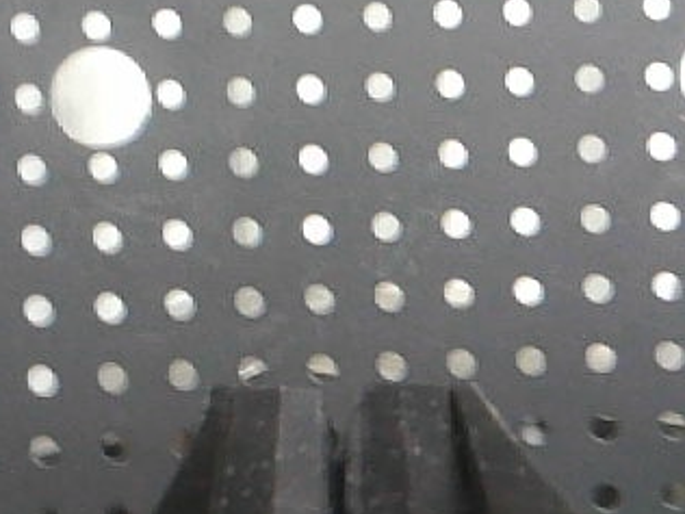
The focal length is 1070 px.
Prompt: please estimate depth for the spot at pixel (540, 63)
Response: 9 inches

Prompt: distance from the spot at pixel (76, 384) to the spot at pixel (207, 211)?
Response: 2 inches

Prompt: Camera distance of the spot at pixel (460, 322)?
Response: 10 inches

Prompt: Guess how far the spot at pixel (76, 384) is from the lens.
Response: 10 inches

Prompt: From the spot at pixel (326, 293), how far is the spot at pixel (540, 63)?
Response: 3 inches

